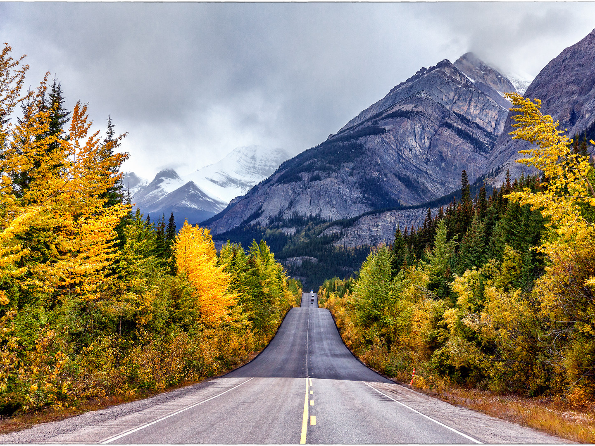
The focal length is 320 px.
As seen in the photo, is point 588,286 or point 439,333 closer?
point 588,286

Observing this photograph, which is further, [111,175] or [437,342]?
[437,342]

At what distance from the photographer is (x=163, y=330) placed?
23.1 meters

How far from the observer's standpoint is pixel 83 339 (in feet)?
60.2

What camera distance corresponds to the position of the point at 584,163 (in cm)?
1067

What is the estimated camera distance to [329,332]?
2418 inches

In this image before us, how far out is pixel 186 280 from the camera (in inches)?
1109

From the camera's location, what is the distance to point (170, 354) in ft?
68.6

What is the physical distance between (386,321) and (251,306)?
18.4 metres

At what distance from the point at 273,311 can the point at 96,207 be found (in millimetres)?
39956

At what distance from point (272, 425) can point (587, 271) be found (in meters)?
12.5

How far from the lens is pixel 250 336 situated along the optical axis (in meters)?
40.7

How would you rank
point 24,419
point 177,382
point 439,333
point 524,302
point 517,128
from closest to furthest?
point 24,419 → point 517,128 → point 524,302 → point 177,382 → point 439,333

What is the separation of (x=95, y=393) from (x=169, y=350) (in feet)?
22.1

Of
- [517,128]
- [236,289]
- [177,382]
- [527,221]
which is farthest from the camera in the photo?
[236,289]

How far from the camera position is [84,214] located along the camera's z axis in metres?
17.0

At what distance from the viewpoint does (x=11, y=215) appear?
11956 millimetres

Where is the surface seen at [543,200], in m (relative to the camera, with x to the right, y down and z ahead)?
(8.27, -0.75, 10.91)

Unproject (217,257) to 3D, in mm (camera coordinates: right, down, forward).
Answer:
(-10306, 4485, 41176)

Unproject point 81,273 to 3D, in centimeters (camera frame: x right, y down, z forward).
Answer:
(-1104, 259, 1641)

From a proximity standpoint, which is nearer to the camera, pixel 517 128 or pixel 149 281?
pixel 517 128

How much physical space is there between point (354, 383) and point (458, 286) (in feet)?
34.4

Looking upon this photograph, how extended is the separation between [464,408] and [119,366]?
692 inches
